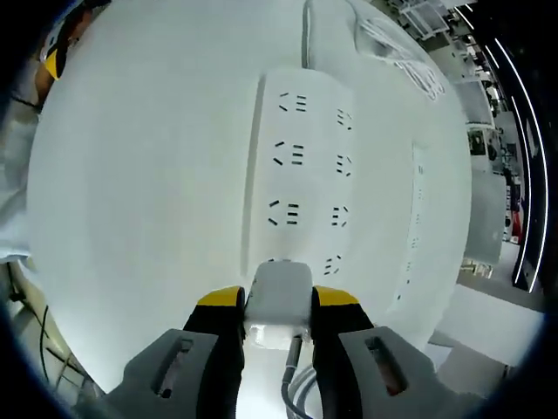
Q1. Where along the depth axis is pixel x=361, y=237, counting from the camera (centimetres)? Just the number.
A1. 20

Q2. Is it the case that pixel x=325, y=184 is closer to the camera than pixel x=281, y=306? (Y/N)
A2. N

Q3. What depth does the camera see pixel x=197, y=58 at (centimetres)? Just the number.
A3. 12

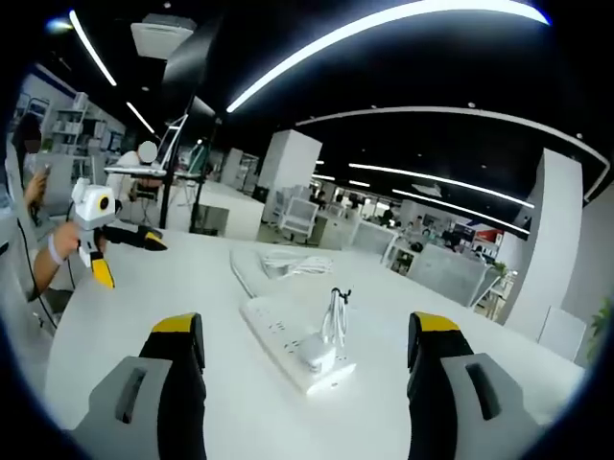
Q4. Where along the depth axis is pixel x=227, y=192, counting from the camera (centimetres)? Just the number.
A4. 235

Q5. Is it the case that pixel x=227, y=384 is closer to the camera than pixel x=216, y=359? (Y/N)
A5. Y

Q6. What depth does the camera see pixel x=448, y=326 at (centimetres)? Just the number.
A6. 8

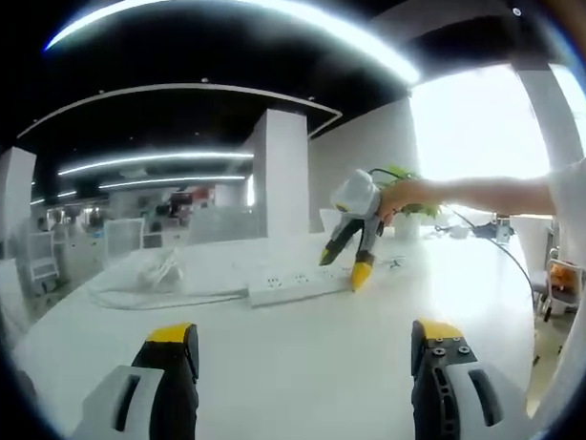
Q7. Where along the depth axis is pixel x=231, y=325, counting from the camera (centimetres)? Just the number.
A7. 21

Q8. Is it the case that pixel x=282, y=280 is closer to the camera than pixel x=295, y=218? (Y/N)
A8. Y

Q9. What depth does the camera see pixel x=363, y=165 at (centimetres)? Just the number.
A9. 250

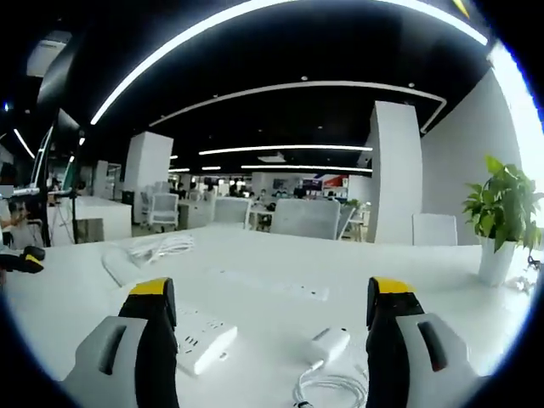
Q10. Where along the depth axis is pixel x=154, y=149, counting from the camera (centimetres)? Just the number.
A10. 387

Q11. Is it the case that pixel x=373, y=212 is closer to the camera than pixel x=362, y=342? (Y/N)
A11. N

Q12. What depth does the camera see pixel x=164, y=284 at (centimetres)? Just the number.
A12. 9

